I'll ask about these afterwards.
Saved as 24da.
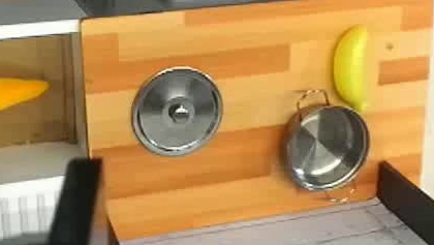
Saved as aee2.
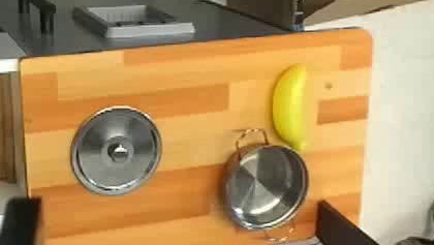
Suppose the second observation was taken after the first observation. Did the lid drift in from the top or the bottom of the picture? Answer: The top.
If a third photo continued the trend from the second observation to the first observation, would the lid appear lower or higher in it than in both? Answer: Higher.
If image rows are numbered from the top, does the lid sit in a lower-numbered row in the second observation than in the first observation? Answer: No.
